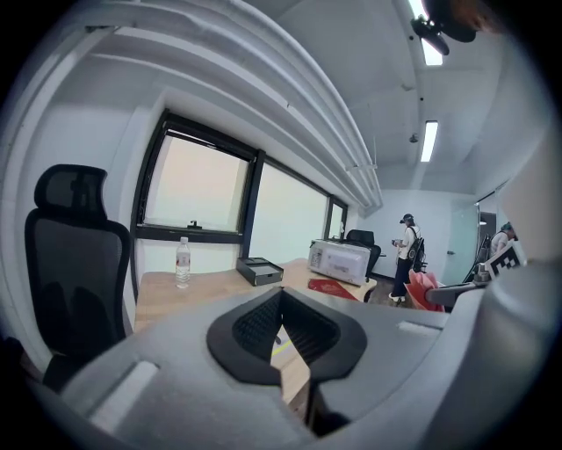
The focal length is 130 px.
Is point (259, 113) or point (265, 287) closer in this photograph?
point (265, 287)

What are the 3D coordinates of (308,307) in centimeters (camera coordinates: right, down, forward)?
(1.7, 5.3, 7.4)

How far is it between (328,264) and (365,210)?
343.9cm

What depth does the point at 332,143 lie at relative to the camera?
4.011ft

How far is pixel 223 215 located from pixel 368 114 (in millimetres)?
2936

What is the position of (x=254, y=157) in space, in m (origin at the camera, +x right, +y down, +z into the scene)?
(-0.262, -0.636, 1.214)

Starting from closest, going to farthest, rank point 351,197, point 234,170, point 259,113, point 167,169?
point 167,169
point 259,113
point 234,170
point 351,197

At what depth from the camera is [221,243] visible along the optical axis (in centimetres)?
111.3

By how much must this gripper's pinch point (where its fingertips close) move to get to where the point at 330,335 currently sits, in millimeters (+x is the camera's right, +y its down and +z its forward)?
(19, 8, -54)

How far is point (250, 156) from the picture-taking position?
1.19 m

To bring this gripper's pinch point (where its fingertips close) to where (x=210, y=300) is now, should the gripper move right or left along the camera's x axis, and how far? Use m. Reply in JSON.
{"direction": "left", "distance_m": 0.294}

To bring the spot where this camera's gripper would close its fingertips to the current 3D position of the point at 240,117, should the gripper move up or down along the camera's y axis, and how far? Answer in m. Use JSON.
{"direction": "up", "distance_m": 0.813}

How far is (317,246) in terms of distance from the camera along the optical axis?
1000 mm

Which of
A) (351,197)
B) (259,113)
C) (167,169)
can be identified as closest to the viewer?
(167,169)

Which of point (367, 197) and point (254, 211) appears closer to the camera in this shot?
point (254, 211)

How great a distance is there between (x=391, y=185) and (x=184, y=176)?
4564 millimetres

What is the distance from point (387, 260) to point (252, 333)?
4.12 metres

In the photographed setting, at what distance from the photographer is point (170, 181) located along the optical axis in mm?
808

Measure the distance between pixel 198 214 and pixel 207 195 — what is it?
0.18 metres

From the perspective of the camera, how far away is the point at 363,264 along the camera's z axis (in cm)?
77.5

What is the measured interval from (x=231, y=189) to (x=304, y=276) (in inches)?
38.28

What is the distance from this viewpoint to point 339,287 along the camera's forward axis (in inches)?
25.85

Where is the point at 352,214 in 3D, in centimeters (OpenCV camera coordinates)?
(177.4, -20.3, 303.4)

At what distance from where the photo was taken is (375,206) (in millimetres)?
3330

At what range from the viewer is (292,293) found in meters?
0.09

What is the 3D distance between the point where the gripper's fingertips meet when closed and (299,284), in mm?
732

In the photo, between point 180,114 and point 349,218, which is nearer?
point 180,114
